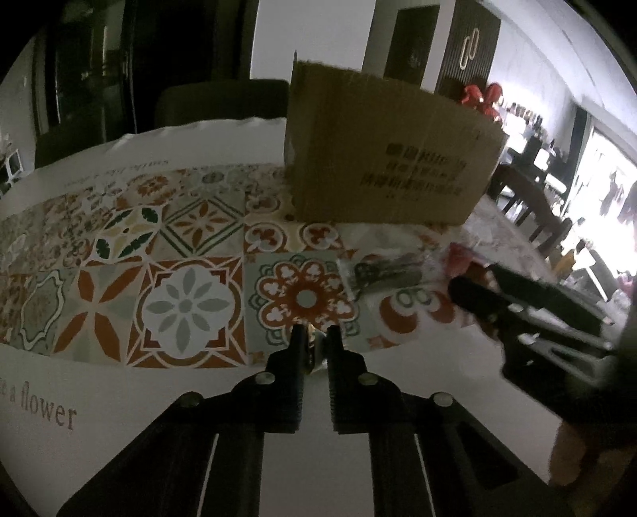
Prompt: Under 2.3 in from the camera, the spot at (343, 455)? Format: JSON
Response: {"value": false}

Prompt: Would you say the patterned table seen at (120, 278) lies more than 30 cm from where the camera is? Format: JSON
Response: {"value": false}

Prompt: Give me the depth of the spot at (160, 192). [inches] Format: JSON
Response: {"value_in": 10.0}

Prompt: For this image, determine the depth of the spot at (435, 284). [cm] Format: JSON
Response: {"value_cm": 20.9}

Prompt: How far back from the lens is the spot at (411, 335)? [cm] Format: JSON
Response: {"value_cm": 16.9}

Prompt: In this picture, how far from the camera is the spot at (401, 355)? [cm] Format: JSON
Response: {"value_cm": 15.8}

